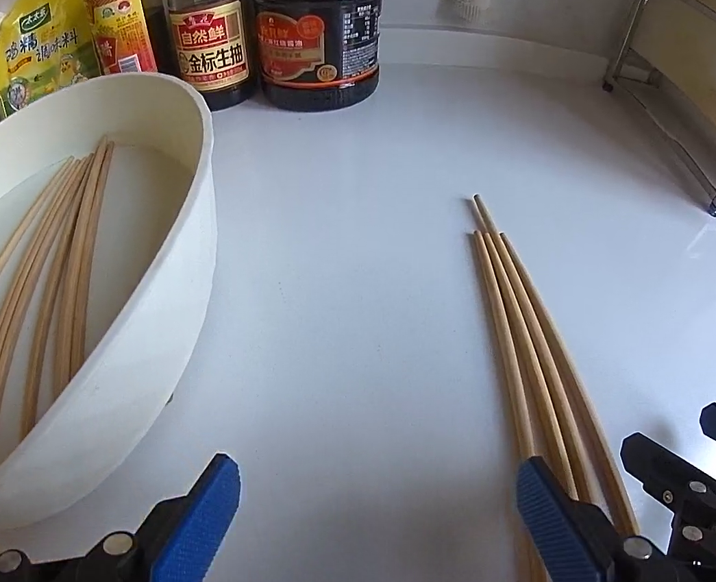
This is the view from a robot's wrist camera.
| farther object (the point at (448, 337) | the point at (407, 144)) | The point at (407, 144). |
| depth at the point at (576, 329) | 8.1 inches. |
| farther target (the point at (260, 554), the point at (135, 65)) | The point at (135, 65). |
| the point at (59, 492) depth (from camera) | 4.4 inches. |
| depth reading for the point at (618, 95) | 15.5 inches. |
